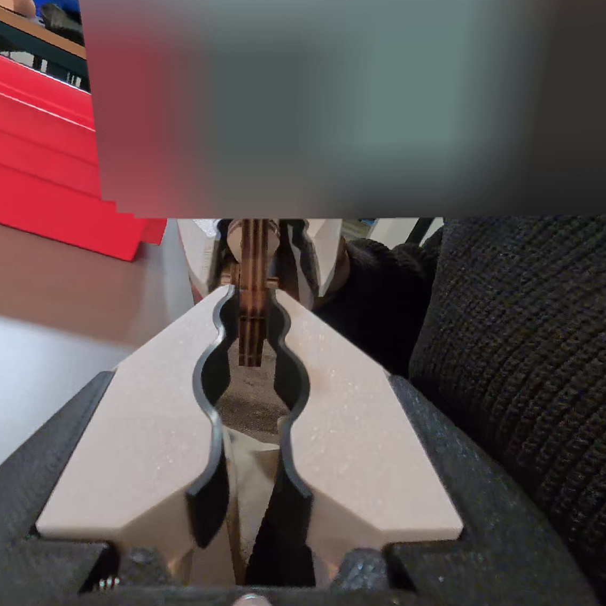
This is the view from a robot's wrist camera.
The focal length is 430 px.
Estimate the depth separation of the spot at pixel column 91, row 251 relative to the spot at pixel column 102, row 336. In mm, please. Say it as you would aloud.
ninety-nine millimetres
From where the camera sits, does the spot at pixel column 293, row 272 lie nearer than the spot at pixel column 271, row 282?
no
Determine the distance from the spot at pixel column 1, row 524 to the spot at pixel column 24, row 583. In mm, please. Say it as you would aloud.
eleven millimetres
